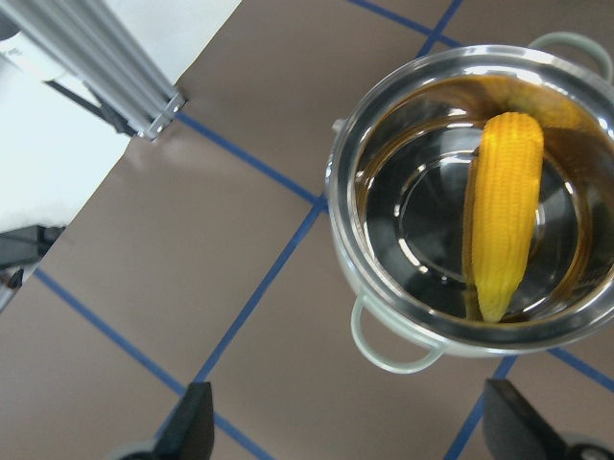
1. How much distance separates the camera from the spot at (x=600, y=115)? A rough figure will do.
34 cm
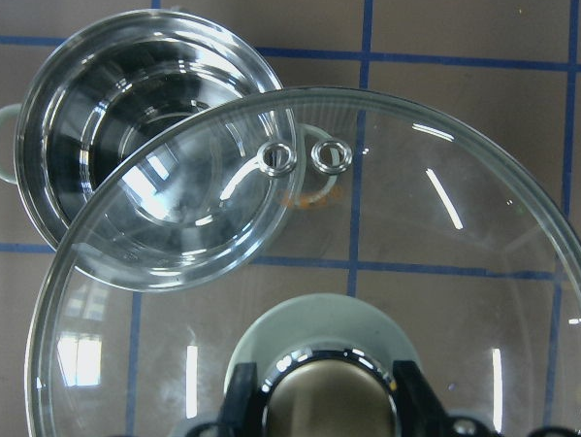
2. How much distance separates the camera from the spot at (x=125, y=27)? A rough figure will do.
38 cm
